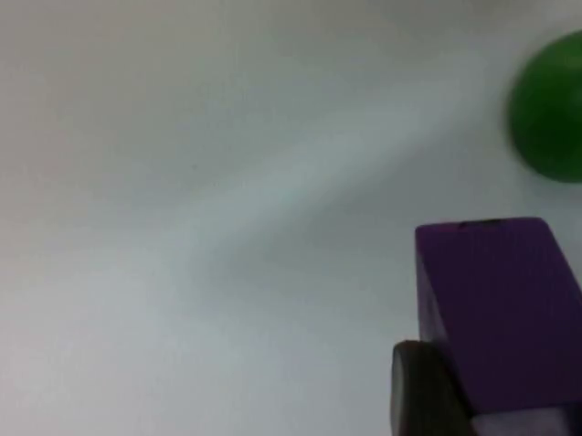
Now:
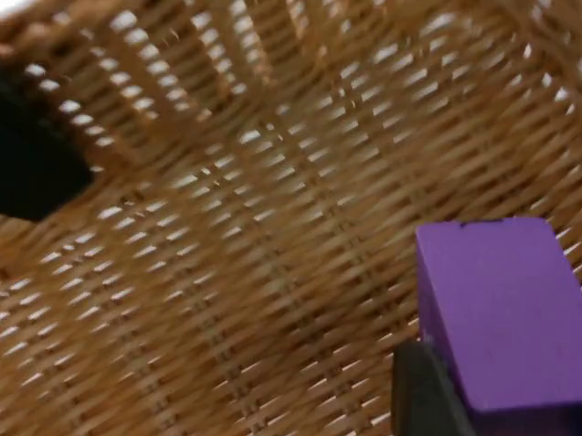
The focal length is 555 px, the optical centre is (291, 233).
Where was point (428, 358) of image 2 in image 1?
on the gripper
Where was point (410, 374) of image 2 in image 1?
on the gripper
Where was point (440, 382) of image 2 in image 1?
on the gripper
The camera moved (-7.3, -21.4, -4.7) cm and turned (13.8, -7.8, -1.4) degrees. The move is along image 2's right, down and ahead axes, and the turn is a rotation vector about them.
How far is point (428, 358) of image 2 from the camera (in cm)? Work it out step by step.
Match in image 1: it moves with the camera, so can't triangulate
Estimated depth ≈ 10.7 cm
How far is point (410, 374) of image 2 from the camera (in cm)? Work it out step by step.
Match in image 1: it moves with the camera, so can't triangulate
Estimated depth ≈ 10.1 cm
